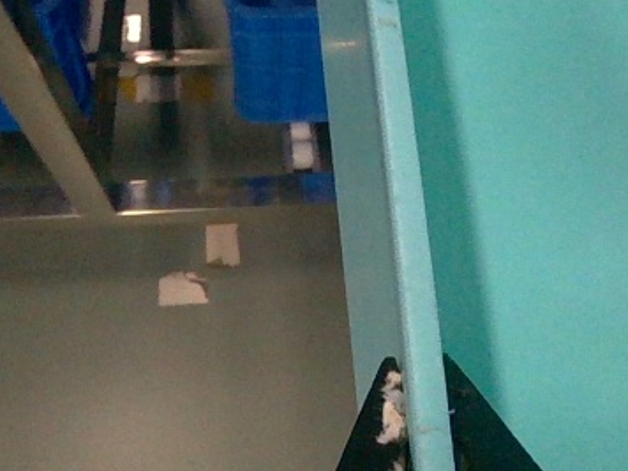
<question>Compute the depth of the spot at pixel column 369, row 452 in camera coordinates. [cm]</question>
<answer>7.4 centimetres</answer>
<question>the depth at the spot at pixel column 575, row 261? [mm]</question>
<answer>185 millimetres</answer>
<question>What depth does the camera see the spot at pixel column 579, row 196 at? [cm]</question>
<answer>19.1 centimetres</answer>
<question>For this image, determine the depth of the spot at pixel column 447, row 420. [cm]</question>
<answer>7.8 centimetres</answer>
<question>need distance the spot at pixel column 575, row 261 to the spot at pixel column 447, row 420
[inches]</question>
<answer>4.7 inches</answer>
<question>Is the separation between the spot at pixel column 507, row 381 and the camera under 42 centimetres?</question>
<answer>Yes</answer>
